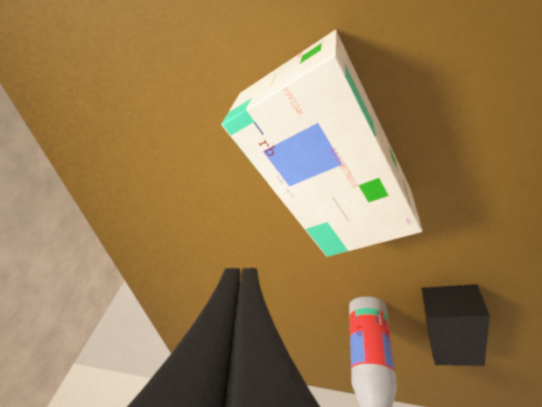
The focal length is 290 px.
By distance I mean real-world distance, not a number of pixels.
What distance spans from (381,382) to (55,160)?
39.4 cm

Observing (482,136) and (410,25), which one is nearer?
(410,25)

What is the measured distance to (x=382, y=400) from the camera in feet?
0.943

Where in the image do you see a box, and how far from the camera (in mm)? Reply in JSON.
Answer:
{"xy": [325, 150], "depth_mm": 178}

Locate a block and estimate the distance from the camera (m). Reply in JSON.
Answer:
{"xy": [456, 324], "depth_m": 0.307}

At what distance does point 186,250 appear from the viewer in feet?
1.181

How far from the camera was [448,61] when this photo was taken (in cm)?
18.0

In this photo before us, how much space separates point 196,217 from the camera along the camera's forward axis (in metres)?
0.316

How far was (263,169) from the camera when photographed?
0.641ft

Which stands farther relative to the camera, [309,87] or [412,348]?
[412,348]

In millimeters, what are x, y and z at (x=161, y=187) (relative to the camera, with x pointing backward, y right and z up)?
(-293, -110, 16)

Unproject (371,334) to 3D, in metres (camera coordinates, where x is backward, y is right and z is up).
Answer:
(-0.328, 0.112, -0.146)

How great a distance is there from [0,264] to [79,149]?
14.64 inches

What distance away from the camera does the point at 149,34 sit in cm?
19.7

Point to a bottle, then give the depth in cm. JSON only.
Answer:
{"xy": [371, 356], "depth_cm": 31.1}

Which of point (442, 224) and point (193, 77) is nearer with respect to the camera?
point (193, 77)

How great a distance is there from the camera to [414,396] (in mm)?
557

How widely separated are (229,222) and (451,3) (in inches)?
9.63

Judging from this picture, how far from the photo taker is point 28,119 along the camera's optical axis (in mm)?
263

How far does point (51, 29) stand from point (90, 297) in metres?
0.667
